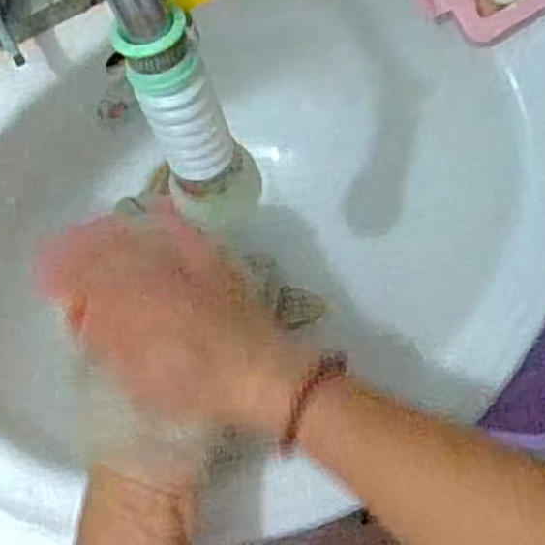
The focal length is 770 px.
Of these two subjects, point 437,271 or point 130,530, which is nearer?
point 130,530

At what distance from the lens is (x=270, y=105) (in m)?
0.59

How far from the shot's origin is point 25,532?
0.45m

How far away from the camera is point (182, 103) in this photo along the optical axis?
286 millimetres

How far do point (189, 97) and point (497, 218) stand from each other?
11.32 inches

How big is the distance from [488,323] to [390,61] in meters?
0.20

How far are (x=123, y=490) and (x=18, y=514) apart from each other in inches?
4.71

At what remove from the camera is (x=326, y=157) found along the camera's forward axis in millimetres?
593

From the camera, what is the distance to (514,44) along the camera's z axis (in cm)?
49.1

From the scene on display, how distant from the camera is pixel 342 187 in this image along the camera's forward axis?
0.59 meters

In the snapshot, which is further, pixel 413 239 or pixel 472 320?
pixel 413 239

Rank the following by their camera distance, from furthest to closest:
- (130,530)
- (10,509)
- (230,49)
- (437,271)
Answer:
(230,49)
(437,271)
(10,509)
(130,530)

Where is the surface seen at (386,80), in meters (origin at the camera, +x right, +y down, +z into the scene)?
(0.080, -0.135, 0.551)

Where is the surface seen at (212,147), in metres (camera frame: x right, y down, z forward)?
(-0.024, -0.049, 0.306)

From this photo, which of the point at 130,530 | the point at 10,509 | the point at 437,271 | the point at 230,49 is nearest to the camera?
the point at 130,530

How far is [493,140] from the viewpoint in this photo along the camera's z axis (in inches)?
20.35

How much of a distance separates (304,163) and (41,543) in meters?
0.33

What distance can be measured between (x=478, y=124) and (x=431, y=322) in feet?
0.45

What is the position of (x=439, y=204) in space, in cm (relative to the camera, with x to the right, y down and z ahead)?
(11.5, -4.7, 54.2)

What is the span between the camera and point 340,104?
57.5 cm

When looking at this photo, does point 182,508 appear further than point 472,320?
No

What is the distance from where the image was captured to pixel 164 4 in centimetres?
26.3

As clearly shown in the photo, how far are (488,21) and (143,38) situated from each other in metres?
0.29
